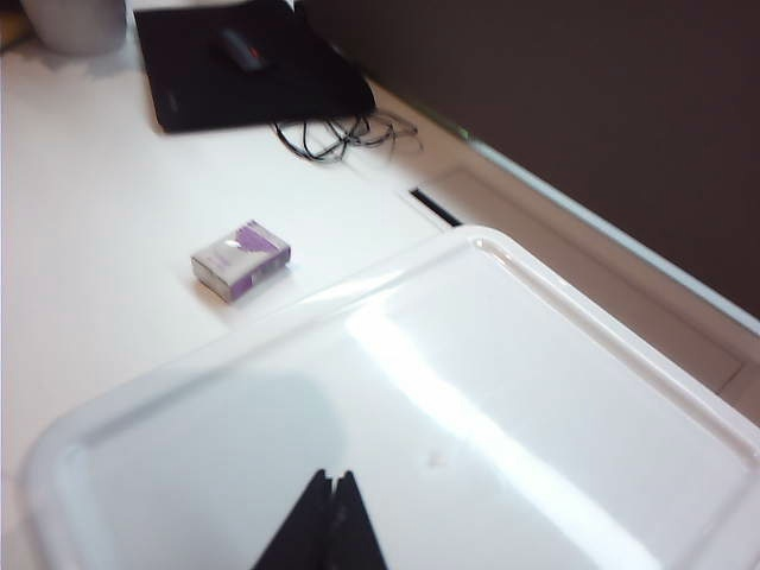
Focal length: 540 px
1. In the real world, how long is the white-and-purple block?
It comes to about 7.8 centimeters.
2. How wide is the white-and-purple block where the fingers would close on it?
Around 5.3 centimeters across.
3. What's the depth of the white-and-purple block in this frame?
Somewhere near 49.1 centimeters.
